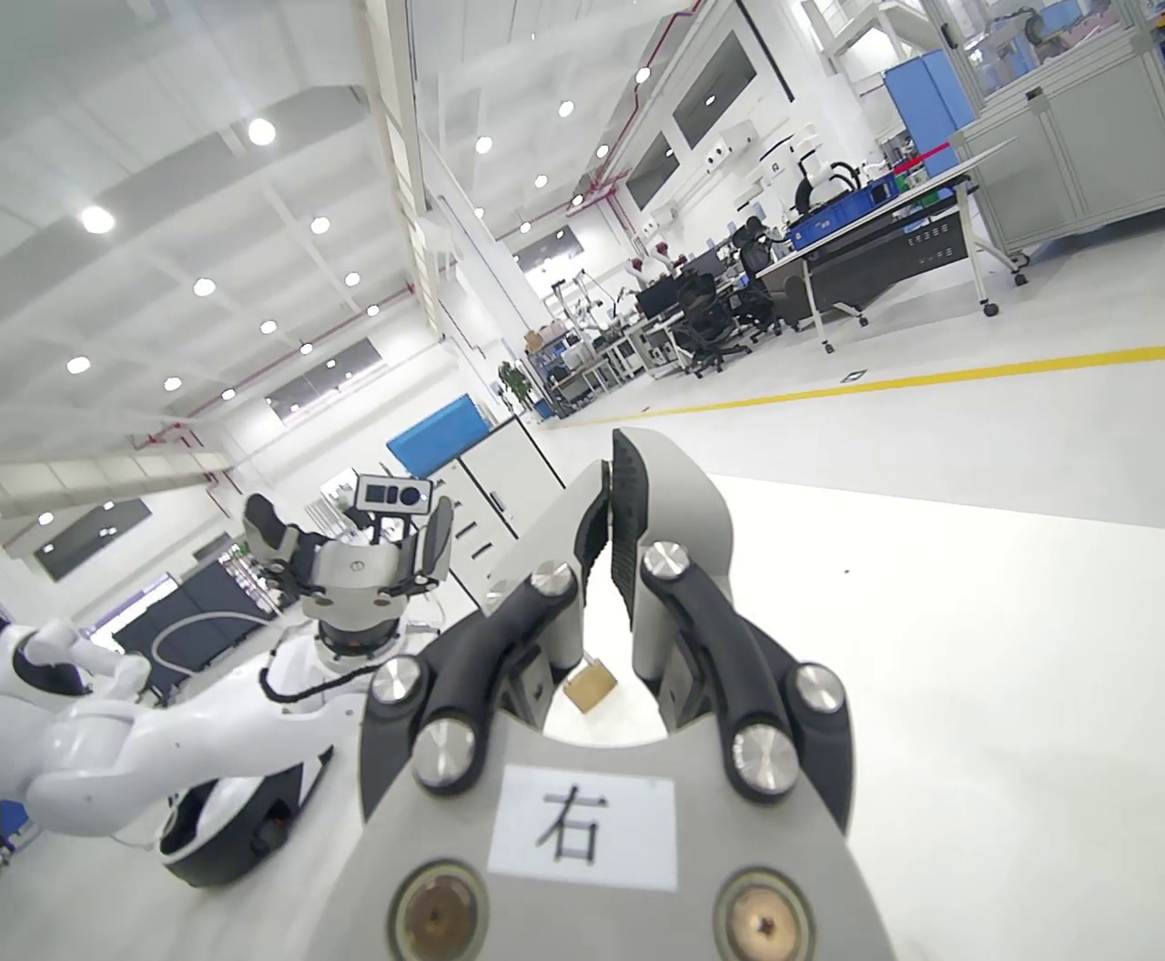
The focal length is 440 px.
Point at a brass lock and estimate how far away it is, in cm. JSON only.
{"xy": [589, 684], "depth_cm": 42.9}
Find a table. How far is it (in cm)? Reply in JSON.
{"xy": [910, 638], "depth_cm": 30.1}
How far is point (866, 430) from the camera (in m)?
2.033
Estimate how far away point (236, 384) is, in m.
6.051
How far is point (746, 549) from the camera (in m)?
0.504
